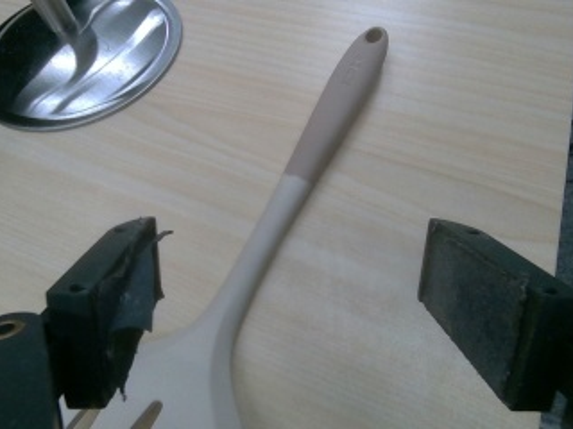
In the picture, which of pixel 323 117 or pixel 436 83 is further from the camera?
pixel 436 83

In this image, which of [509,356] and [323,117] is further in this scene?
[323,117]

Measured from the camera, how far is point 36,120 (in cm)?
22.5

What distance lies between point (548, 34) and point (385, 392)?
8.91 inches

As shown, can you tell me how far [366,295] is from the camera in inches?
6.89

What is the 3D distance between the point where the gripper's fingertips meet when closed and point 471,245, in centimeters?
4.8

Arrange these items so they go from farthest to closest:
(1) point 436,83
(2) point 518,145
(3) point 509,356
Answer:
(1) point 436,83, (2) point 518,145, (3) point 509,356

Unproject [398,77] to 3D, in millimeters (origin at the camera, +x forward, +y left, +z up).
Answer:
(232, -65, 80)

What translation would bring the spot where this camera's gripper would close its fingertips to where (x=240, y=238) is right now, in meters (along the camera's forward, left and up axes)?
(0.078, 0.022, -0.005)

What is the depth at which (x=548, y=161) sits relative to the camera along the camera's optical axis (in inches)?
7.95

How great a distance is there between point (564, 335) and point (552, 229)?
13.7 cm

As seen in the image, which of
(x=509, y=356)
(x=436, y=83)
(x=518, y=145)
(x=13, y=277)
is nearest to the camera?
(x=509, y=356)

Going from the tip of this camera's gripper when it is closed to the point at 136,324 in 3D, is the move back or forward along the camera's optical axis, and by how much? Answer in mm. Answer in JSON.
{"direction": "back", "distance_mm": 32}

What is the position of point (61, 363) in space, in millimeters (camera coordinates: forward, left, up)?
(64, 39, -26)

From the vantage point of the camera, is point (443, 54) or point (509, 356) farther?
point (443, 54)

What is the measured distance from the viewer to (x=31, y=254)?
189 mm

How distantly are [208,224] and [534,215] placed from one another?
0.505 feet

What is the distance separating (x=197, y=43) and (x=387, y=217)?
0.555 feet

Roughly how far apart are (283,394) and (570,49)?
24.6 centimetres

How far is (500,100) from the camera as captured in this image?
0.724ft

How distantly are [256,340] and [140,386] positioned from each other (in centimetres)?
5.3

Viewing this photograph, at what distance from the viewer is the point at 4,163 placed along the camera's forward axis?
0.22 m

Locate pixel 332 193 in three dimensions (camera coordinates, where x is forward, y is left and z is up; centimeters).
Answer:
(19.9, -2.2, 1.0)

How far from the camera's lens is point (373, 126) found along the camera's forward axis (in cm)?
21.7

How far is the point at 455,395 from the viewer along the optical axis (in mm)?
156

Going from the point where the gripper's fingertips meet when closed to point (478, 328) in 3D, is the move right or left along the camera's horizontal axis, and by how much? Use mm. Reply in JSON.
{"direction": "right", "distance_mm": 40}

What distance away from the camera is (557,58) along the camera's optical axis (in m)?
0.23
